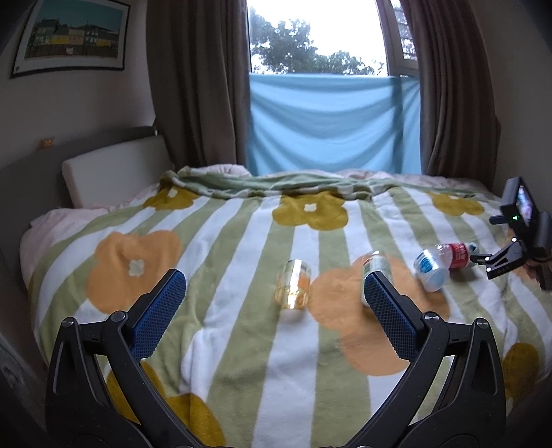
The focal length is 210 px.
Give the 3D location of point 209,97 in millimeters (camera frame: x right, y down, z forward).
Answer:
(-278, -506, 788)

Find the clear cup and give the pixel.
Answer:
(293,287)

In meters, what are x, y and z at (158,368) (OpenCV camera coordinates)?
(-0.181, 0.238, 0.230)

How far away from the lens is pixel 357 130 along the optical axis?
3.282 ft

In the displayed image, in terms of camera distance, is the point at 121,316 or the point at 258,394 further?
the point at 258,394

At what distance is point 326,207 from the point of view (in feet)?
2.21

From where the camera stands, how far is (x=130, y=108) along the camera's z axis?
79.9 centimetres

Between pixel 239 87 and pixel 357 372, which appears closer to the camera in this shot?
pixel 357 372

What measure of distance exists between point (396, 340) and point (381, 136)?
117.6 centimetres

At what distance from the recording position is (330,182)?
0.78 meters

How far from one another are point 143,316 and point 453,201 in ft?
2.78

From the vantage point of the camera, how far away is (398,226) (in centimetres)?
53.9

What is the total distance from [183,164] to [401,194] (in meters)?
0.96

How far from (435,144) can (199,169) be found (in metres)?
1.16

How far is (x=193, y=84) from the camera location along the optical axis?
764mm

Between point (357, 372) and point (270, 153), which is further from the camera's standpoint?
point (270, 153)

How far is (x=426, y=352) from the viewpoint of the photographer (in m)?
0.04

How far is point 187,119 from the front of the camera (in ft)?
2.80
